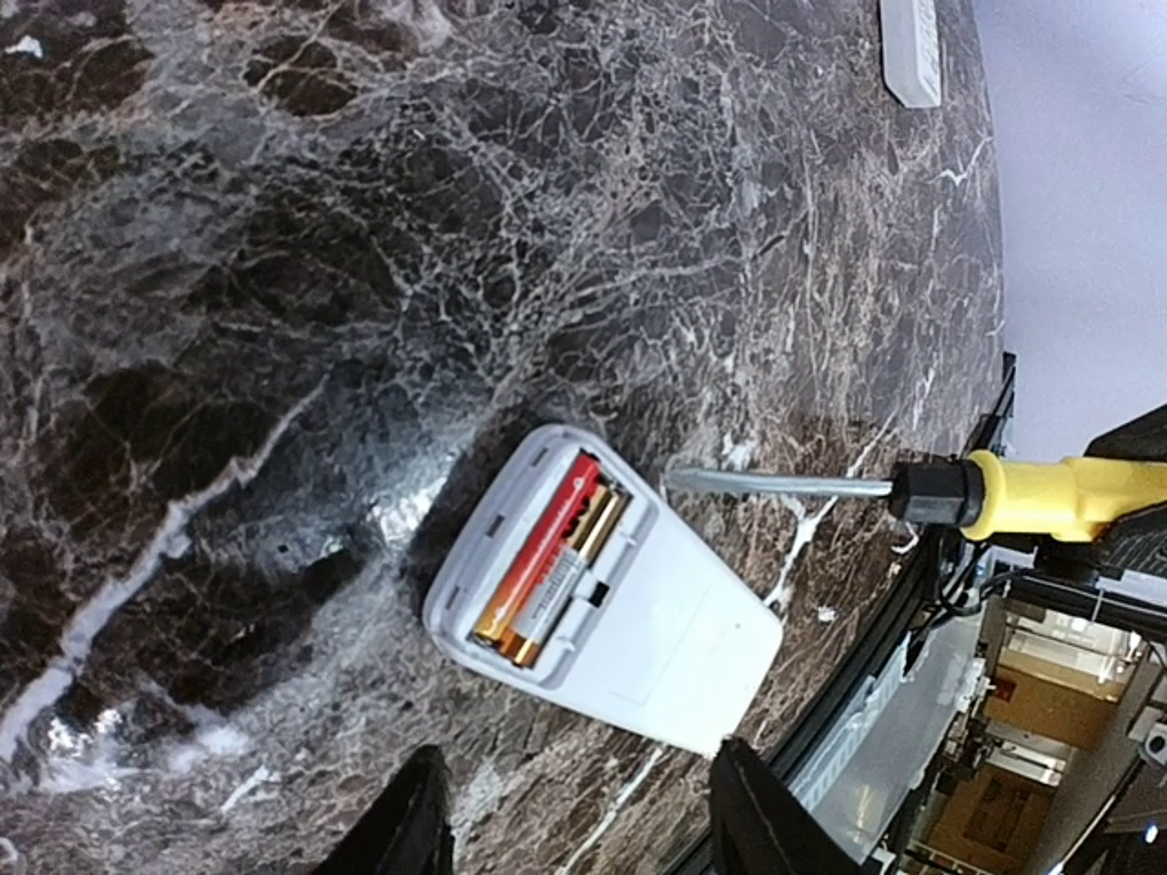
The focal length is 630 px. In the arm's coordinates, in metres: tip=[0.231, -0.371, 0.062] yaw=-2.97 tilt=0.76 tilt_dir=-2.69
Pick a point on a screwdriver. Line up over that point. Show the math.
Screwdriver: pixel (1067, 500)
Where the gripper would land: (431, 656)
Offset right in the image ≈ 0.090 m
Offset up in the image ≈ 0.035 m
Image right, in the arm's axes = (cos(yaw), sin(yaw)) = (cos(-2.97), sin(-2.97)) = (-0.985, -0.171)
Image up, in the arm's axes = (-sin(yaw), cos(yaw)) = (0.171, -0.985)
Move = offset right * image right + offset up * image up = 0.090 * (-0.985, -0.171) + 0.035 * (0.171, -0.985) = (-0.083, -0.050) m
New position = tip + move = (0.231, -0.371) + (-0.083, -0.050) = (0.148, -0.421) m
Length of the move = sqrt((-0.083)^2 + (-0.050)^2) = 0.097 m
Lined up to begin with (within 0.02 m)? 0.097 >= 0.02, so no
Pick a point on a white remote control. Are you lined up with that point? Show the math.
White remote control: pixel (921, 90)
Where the gripper would land: (431, 656)
Offset right in the image ≈ 0.244 m
Offset up in the image ≈ 0.177 m
Image right, in the arm's axes = (cos(yaw), sin(yaw)) = (cos(-2.97), sin(-2.97)) = (-0.985, -0.171)
Image up, in the arm's axes = (-sin(yaw), cos(yaw)) = (0.171, -0.985)
Move = offset right * image right + offset up * image up = 0.244 * (-0.985, -0.171) + 0.177 * (0.171, -0.985) = (-0.210, -0.216) m
New position = tip + move = (0.231, -0.371) + (-0.210, -0.216) = (0.021, -0.587) m
Length of the move = sqrt((-0.210)^2 + (-0.216)^2) = 0.301 m
Lined up (within 0.02 m)? 0.301 >= 0.02, so no
